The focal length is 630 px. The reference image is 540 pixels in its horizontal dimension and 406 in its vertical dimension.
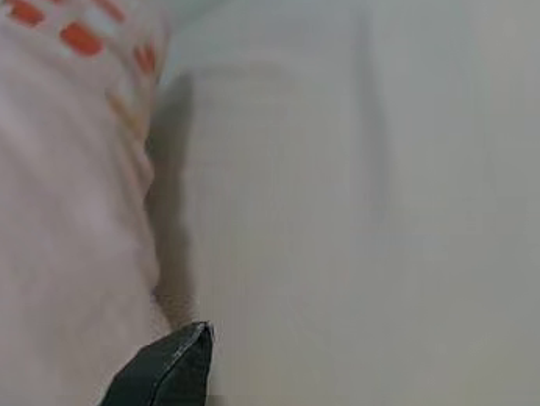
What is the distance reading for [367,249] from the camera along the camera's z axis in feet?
0.95

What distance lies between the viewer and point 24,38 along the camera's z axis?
15.63 inches

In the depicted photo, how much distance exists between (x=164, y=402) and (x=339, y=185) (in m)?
0.27

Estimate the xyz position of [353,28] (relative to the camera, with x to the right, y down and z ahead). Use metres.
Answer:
(0.074, -0.152, 0.564)

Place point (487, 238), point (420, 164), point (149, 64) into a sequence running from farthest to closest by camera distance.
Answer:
point (149, 64), point (420, 164), point (487, 238)

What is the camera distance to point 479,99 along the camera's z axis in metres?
0.33

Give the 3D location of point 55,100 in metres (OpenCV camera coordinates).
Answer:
(-0.111, -0.053, 0.356)

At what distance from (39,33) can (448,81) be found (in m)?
0.25

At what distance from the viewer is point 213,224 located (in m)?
0.42

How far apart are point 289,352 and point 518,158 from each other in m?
0.13

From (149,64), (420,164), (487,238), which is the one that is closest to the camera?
(487,238)

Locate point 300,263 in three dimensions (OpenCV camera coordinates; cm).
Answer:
(1.6, 3.0, 31.4)

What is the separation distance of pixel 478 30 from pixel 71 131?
25.1 cm

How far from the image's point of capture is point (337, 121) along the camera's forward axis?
42.4cm

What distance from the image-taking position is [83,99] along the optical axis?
38.5 centimetres

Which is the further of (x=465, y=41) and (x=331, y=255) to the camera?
(x=465, y=41)

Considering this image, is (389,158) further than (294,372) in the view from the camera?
Yes

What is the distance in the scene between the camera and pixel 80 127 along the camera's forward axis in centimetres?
35.4

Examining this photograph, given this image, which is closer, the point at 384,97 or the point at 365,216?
the point at 365,216

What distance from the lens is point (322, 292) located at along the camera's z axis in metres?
0.28

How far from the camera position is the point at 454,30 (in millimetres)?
423

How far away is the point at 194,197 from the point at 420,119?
19.1 cm

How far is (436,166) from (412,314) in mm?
96
